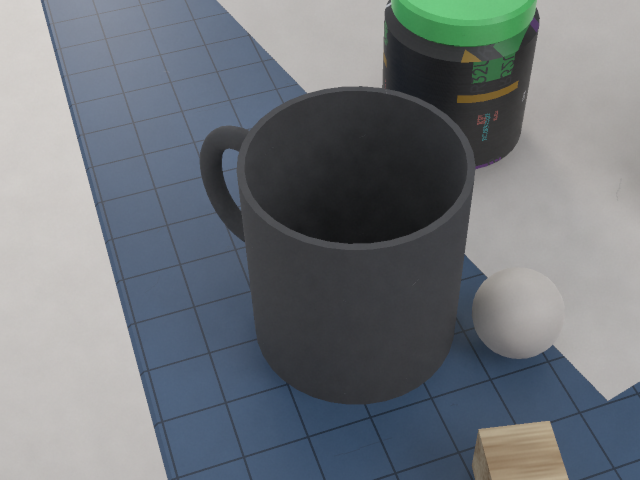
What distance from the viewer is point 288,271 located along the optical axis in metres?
0.365

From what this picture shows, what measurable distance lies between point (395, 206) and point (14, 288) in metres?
1.029

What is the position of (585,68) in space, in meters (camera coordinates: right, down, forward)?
(0.156, -0.101, 0.569)

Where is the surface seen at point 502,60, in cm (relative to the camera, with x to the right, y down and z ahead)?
(8.6, -8.4, 45.6)

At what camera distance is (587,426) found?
408 millimetres

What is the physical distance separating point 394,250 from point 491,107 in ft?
0.517

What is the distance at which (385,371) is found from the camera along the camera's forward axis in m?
0.402

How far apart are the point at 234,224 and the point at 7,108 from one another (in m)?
1.292

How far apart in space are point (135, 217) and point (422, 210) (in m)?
0.152

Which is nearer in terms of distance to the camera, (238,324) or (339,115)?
(339,115)

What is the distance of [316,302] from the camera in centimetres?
37.0

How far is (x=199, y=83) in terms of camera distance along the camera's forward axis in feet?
1.865

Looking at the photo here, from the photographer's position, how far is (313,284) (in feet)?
1.191

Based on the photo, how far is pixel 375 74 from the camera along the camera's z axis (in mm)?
570

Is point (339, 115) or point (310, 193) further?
point (310, 193)

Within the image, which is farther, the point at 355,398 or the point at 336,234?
the point at 336,234

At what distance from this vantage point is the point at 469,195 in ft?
1.190
